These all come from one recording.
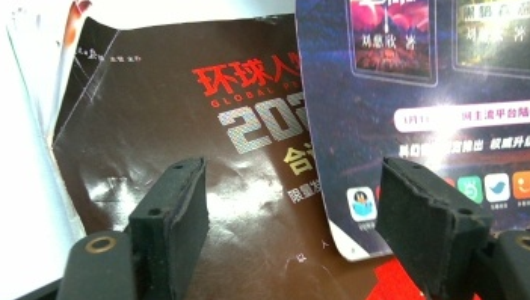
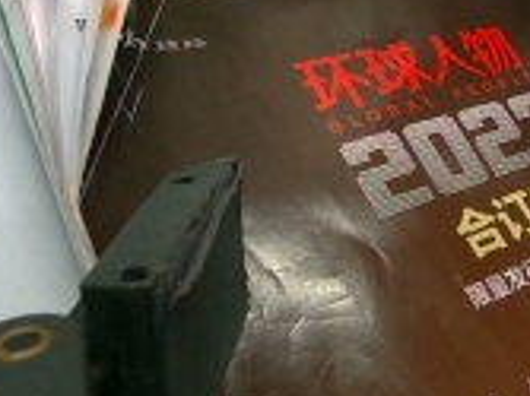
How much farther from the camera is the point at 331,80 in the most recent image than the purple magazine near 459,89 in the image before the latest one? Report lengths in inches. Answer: 1.5
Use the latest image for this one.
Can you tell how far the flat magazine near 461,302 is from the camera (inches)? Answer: 6.4
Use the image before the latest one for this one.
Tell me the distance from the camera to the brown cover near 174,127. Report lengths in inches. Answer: 5.5
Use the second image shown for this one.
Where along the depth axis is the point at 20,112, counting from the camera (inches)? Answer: 6.6
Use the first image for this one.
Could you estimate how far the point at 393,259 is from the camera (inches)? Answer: 5.6
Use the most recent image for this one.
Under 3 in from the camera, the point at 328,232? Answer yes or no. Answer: No.
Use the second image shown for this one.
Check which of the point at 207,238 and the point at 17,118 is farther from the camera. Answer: point at 17,118
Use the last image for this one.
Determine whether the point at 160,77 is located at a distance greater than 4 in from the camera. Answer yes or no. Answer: Yes.
